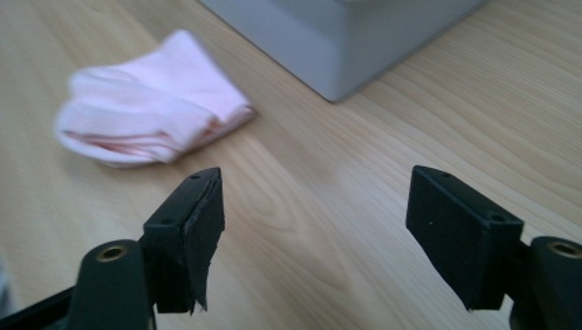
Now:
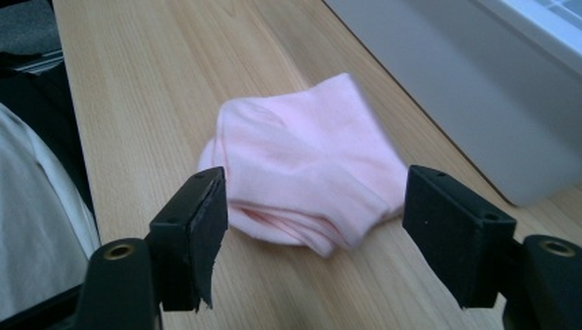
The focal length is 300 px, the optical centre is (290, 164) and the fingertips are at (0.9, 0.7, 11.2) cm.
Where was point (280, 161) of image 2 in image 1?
[130, 103]
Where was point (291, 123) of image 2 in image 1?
[143, 77]
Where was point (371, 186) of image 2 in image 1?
[207, 106]
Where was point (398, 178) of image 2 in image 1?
[230, 96]
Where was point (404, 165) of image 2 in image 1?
[235, 87]
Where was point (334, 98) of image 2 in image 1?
[176, 50]
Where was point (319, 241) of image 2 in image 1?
[163, 153]
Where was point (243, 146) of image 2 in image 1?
[95, 98]
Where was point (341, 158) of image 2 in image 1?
[184, 93]
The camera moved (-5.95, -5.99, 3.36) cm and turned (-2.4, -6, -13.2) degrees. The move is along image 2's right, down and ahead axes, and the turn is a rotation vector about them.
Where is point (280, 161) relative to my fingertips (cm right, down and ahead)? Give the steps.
In image 1: (130, 103)
Lens distortion: small
With the camera's turn undone = (130, 103) rotated by (2.4, 6, 13.2) degrees = (185, 63)
Parallax in y = 63 - 161 = -98 px
Pixels from centre = 63 - 164 = -101 px
Depth = (focal length × move down - pixels from centre × move ahead) / parallax = (300 × (-5.99) - (-101) × 3.36) / (-98) = (-1797 - (-339.36)) / (-98) = -1457.64 / (-98) = 14.9 cm
Right of the camera = (x - centre x) × depth / focal length = (280 - 290) × 14.9 / 300 = -0.5 cm
Down from the camera = (y - centre y) × depth / focal length = (161 - 164) × 14.9 / 300 = -0.1 cm
Offset = (right, down, depth) - fingertips = (-0.5, -0.1, 14.9) - (0.9, 0.7, 11.2) = (-1.4, -0.8, 3.7) cm
Would closing now pinch that exact spot? no
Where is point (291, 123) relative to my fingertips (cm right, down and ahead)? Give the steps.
In image 1: (143, 77)
Lens distortion: small
With the camera's turn undone = (143, 77) rotated by (2.4, 6, 13.2) degrees = (202, 40)
Parallax in x = 202 - 291 = -89 px
Pixels from centre = 202 - 290 = -88 px
Depth = (focal length × move right - pixels from centre × move ahead) / parallax = (300 × (-5.95) - (-88) × 3.36) / (-89) = (-1785 - (-295.68)) / (-89) = -1489.32 / (-89) = 16.7 cm
Right of the camera = (x - centre x) × depth / focal length = (291 - 290) × 16.7 / 300 = 0.1 cm
Down from the camera = (y - centre y) × depth / focal length = (123 - 164) × 16.7 / 300 = -2.3 cm
Offset = (right, down, depth) - fingertips = (0.1, -2.3, 16.7) - (0.9, 0.7, 11.2) = (-0.8, -3.0, 5.5) cm
Would closing now pinch that exact spot? no
